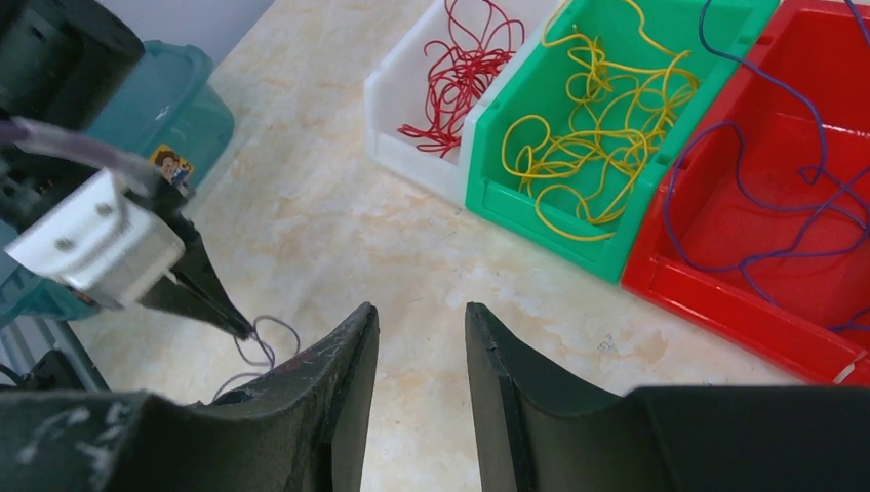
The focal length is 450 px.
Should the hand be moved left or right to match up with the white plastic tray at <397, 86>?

Should be left.

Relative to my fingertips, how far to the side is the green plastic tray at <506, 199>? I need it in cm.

From here, 5.2 cm to the right.

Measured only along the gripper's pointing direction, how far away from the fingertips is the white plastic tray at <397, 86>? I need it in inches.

10.4 in ahead.

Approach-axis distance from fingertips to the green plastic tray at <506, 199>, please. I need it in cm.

It's 13.7 cm.

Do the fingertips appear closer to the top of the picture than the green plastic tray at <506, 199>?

No.

